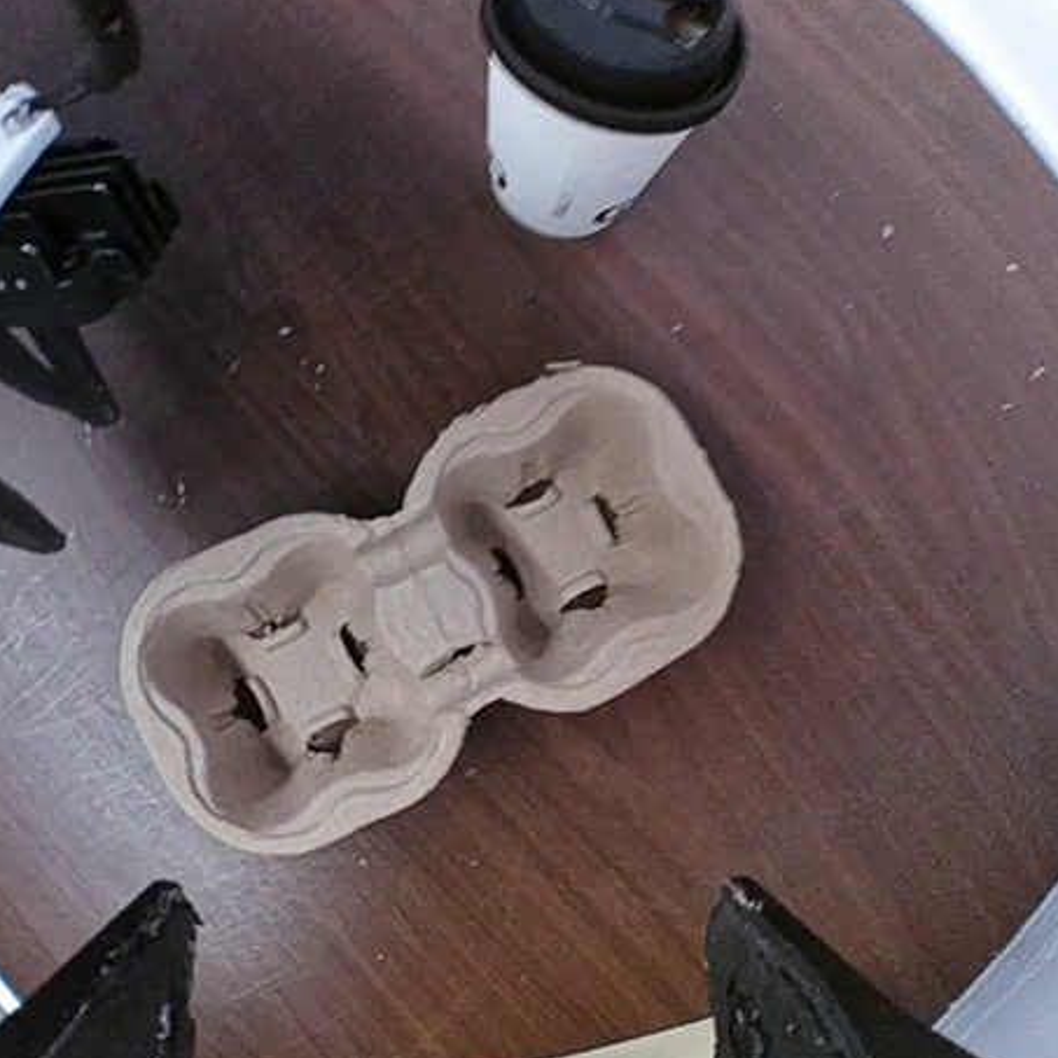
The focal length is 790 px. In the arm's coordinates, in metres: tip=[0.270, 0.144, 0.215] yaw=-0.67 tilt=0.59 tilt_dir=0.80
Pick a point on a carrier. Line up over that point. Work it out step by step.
Carrier: pixel (428, 620)
Where the gripper would land: (417, 759)
Error right in the image ~ 0.005 m
Error up in the image ~ 0.046 m
Image right, in the arm's axes = (cos(yaw), sin(yaw)) = (cos(-0.67), sin(-0.67)) = (0.784, -0.621)
Image up, in the arm's axes = (-sin(yaw), cos(yaw)) = (0.621, 0.784)
Move = error right * image right + error up * image up = 0.005 * (0.784, -0.621) + 0.046 * (0.621, 0.784) = (0.032, 0.033) m
Goal = tip + move = (0.270, 0.144) + (0.032, 0.033) = (0.302, 0.177) m
Distance to move = sqrt(0.032**2 + 0.033**2) = 0.046 m
Lined up before moving (within 0.02 m)? 0.046 >= 0.02, so no
